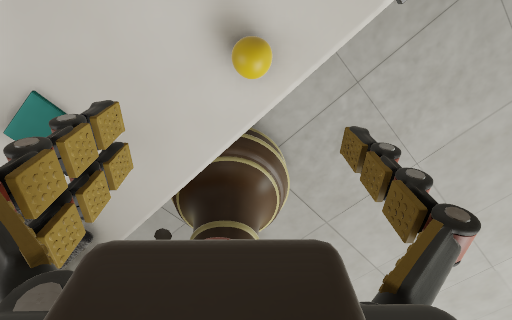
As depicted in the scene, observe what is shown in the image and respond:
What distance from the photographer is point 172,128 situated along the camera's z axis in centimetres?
39.7

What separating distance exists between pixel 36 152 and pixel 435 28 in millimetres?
1304

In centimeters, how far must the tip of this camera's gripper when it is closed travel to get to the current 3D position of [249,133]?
96.3

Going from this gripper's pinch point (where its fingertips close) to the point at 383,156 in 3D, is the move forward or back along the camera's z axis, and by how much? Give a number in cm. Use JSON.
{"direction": "back", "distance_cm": 3.5}

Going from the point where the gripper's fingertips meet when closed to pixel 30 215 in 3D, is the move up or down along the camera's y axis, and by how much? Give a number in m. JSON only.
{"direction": "down", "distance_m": 0.033}

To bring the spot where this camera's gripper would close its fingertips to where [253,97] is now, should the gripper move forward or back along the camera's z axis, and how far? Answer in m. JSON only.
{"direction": "forward", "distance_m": 0.211}

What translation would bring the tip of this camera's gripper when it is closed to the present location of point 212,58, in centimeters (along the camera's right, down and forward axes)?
(-4.5, -11.8, 18.3)

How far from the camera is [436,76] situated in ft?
3.681

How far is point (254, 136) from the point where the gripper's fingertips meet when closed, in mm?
957

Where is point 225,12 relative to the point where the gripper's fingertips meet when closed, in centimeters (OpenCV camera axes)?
(-2.5, -16.4, 15.8)

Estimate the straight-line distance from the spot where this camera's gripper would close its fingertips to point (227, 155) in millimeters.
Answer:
873

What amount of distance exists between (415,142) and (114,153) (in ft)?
4.595

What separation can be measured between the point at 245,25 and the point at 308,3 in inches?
3.14

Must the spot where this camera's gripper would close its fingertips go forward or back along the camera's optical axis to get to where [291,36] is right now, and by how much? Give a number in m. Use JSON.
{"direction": "forward", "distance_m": 0.174}

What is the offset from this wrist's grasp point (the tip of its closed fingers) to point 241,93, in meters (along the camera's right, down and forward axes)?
(-0.008, -0.079, 0.208)

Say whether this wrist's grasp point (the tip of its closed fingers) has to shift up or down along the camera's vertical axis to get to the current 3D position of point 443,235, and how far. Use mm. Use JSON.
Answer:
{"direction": "down", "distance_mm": 39}

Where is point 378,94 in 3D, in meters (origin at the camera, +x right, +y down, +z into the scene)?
(0.522, -0.279, 1.150)

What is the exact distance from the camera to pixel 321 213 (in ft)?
4.830

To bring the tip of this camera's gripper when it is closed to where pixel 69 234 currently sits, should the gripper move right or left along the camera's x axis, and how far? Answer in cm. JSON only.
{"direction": "left", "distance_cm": 6.6}

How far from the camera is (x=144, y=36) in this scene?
335 mm
